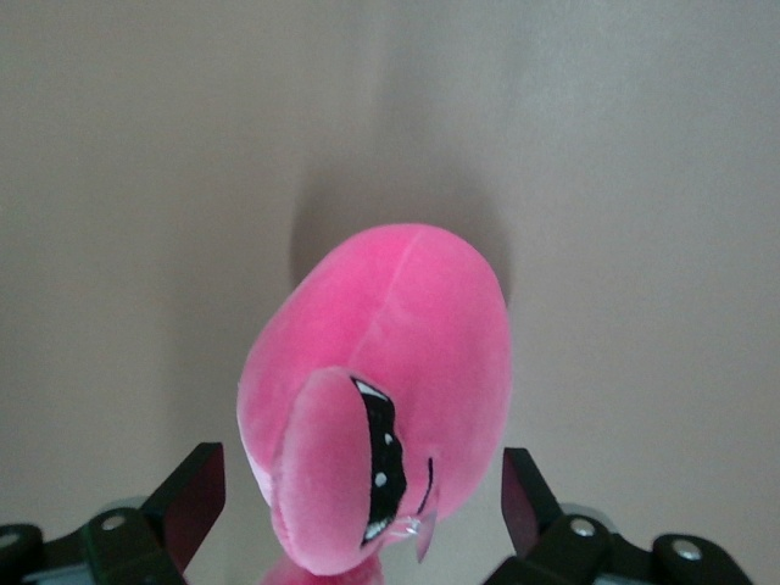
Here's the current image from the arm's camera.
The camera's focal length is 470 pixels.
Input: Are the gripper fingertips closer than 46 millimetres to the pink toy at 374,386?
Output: Yes.
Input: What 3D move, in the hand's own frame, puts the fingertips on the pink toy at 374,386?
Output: 4 millimetres right, 30 millimetres up and 6 millimetres forward.
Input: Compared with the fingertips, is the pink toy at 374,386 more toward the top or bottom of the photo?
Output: Top.
